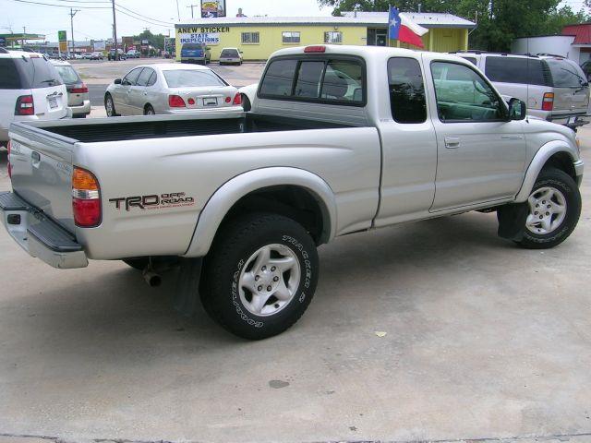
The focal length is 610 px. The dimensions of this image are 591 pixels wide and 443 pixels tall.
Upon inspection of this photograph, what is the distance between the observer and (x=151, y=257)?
160 inches

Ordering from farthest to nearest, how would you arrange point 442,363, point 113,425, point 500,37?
point 500,37, point 442,363, point 113,425

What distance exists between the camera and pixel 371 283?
534 centimetres

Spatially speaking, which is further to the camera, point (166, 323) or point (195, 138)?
point (166, 323)

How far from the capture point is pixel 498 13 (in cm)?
4528

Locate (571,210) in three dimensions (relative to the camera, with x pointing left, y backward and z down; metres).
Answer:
(-2.78, -6.16, -0.11)

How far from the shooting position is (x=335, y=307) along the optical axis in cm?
481

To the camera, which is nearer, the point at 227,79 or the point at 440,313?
the point at 440,313

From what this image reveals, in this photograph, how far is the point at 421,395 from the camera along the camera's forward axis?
11.6 ft

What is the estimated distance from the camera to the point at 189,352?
407 cm

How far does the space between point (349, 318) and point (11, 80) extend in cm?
792

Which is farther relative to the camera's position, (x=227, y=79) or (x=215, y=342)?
(x=227, y=79)

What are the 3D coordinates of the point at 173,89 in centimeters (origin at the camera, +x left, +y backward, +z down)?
(256, -1280, -278)

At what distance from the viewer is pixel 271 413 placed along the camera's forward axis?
335 centimetres

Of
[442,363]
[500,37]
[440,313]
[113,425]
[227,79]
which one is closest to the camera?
[113,425]

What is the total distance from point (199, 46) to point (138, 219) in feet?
158

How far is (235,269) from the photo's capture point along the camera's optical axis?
389 cm

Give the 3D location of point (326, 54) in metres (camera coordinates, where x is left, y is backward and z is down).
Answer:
(-0.26, -5.11, -1.39)

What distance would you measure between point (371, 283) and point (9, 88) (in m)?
7.48

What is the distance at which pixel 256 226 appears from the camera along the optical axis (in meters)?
3.97

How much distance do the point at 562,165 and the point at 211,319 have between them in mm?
4075

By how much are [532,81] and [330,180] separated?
30.9 ft

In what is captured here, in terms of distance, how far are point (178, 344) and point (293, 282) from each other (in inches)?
34.9
